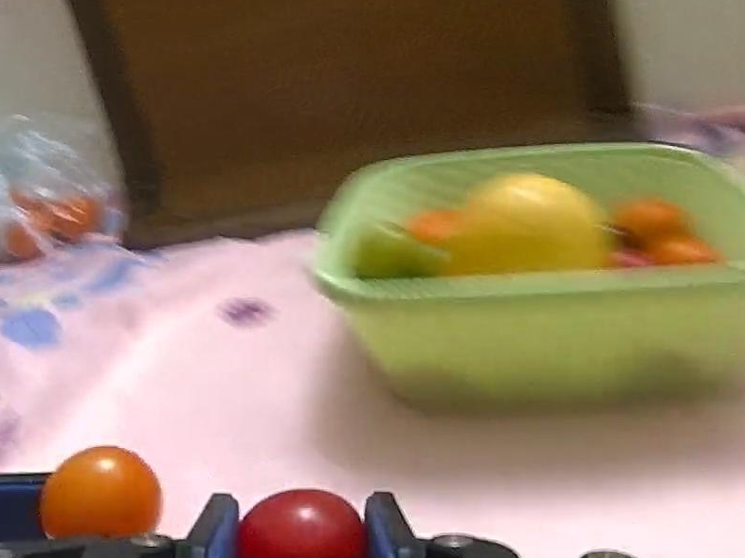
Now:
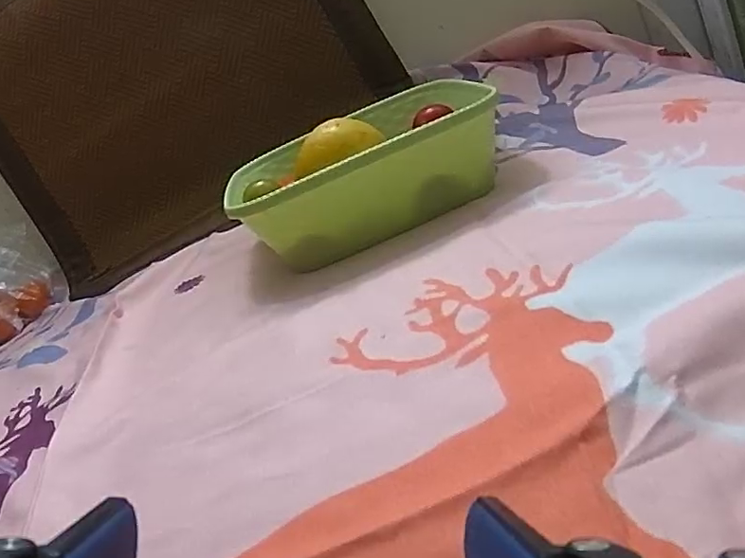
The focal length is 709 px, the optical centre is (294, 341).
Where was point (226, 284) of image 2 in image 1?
[292, 346]
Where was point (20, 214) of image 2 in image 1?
[95, 108]
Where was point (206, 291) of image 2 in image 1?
[261, 345]
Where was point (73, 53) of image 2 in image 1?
out of view
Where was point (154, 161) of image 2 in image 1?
[275, 100]
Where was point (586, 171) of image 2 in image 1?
out of view
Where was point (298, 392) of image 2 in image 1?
out of view
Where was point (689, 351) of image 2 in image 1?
out of view
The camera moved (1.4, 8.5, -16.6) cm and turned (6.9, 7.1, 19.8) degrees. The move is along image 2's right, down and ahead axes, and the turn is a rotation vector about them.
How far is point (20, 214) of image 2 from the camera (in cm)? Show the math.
In image 1: (95, 108)
Lens distortion: too large to triangulate
Estimated depth ≈ 70.8 cm
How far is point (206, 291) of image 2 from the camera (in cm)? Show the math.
In image 1: (261, 345)
Lens distortion: small
With the camera's turn undone = (261, 345) rotated by (-6.9, -7.1, -19.8) degrees = (191, 456)
Parallax in y = 456 − 291 = 165 px
Pixels from centre = 456 − 341 = 115 px
Depth = (focal length × move down − pixels from centre × move ahead) ÷ parallax = (709 × 8.5 − 115 × (-16.6)) ÷ 165 = (6026.5 − (-1909)) ÷ 165 = 7935.5 ÷ 165 = 48.1 cm
